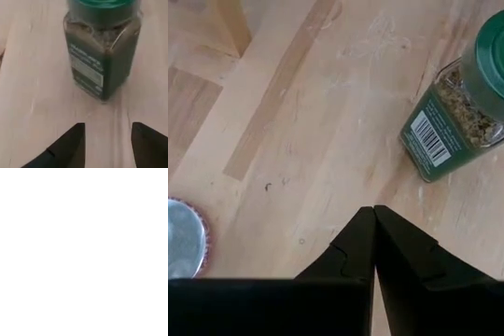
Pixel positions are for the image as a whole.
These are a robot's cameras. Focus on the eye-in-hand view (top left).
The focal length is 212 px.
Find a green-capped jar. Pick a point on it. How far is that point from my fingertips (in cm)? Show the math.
Where the fingertips would meet: pixel (109, 135), depth ≈ 10.9 cm
Green-capped jar: pixel (103, 37), depth ≈ 12.8 cm
Ahead = object depth - fingertip depth = 12.8 - 10.9 = 1.9 cm
Right of the fingertips ≈ -0.2 cm
Down from the fingertips ≈ -5.6 cm
Straight-line distance = sqrt(ahead^2 + right^2 + down^2) = sqrt(1.9^2 + (-0.2)^2 + (-5.6)^2) = 5.9 cm
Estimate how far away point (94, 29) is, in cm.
12.4
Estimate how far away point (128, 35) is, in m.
0.133
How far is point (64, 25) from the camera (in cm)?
13.7
